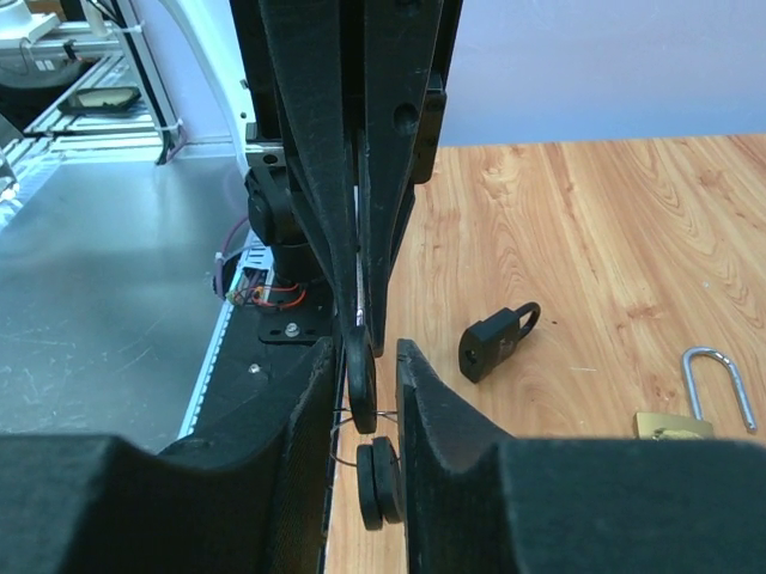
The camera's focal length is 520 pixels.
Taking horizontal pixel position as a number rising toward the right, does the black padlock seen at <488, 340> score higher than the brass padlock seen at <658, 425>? No
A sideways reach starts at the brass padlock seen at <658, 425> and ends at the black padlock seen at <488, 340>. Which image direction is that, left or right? Left
